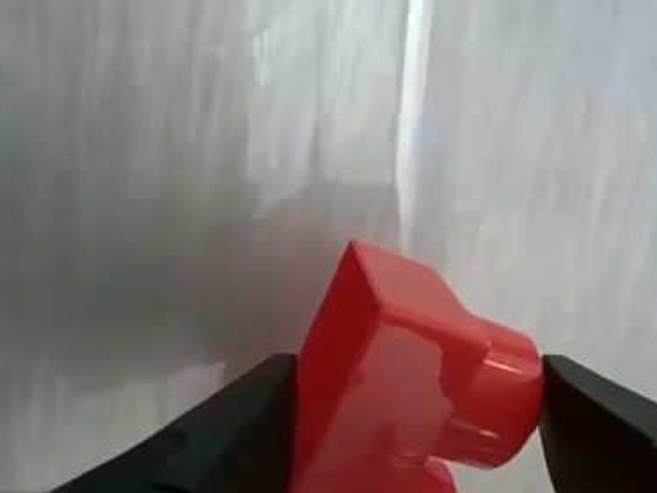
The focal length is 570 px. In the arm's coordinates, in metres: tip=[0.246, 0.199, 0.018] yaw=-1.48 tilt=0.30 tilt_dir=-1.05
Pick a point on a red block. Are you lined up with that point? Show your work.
Red block: pixel (402, 414)
Spot straight below the gripper: (420, 387)
Gap right in the image ≈ -0.010 m
Gap up in the image ≈ 0.005 m (as if seen from straight overhead; perspective puts the point's pixel below the landing spot)
Image right, in the arm's axes = (cos(yaw), sin(yaw)) = (cos(-1.48), sin(-1.48)) = (0.091, -0.996)
Image up, in the arm's axes = (-sin(yaw), cos(yaw)) = (0.996, 0.091)
Move = gap right × image right + gap up × image up = -0.010 × (0.091, -0.996) + 0.005 × (0.996, 0.091) = (0.004, 0.010) m
Goal = tip + move = (0.246, 0.199) + (0.004, 0.010) = (0.250, 0.209) m
Length of the move = √(0.004² + 0.010²) = 0.011 m
Lined up (within 0.02 m)? 0.011 < 0.02, so yes
